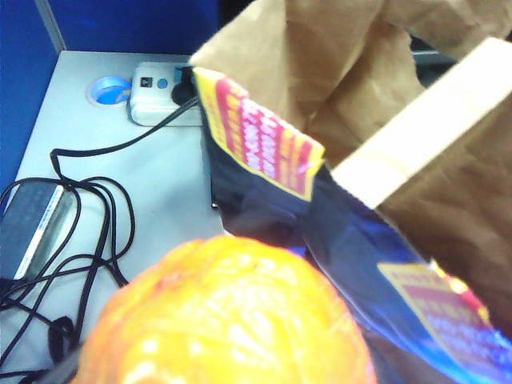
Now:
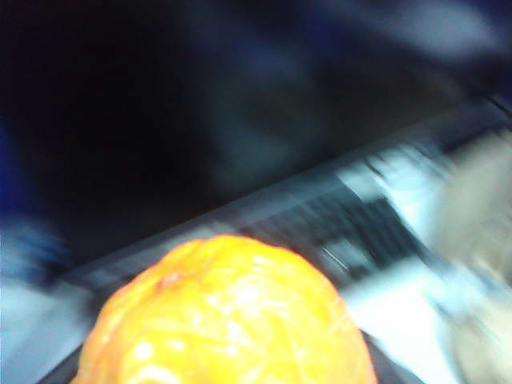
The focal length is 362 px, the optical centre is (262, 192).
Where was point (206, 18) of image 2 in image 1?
out of view
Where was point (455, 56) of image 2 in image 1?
out of view
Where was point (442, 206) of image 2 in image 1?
out of view
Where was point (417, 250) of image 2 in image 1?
out of view
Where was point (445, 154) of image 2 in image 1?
out of view
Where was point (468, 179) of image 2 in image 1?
out of view
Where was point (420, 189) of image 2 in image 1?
out of view
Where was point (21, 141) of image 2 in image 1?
out of view
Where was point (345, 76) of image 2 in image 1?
out of view
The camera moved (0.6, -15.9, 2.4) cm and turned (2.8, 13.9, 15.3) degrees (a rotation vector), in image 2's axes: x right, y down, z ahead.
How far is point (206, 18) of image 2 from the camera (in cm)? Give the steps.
In image 1: out of view, so can't triangulate
Depth by eye ≈ 21.3 cm
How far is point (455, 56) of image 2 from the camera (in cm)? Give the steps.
In image 1: out of view, so can't triangulate
Depth by eye ≈ 40.3 cm
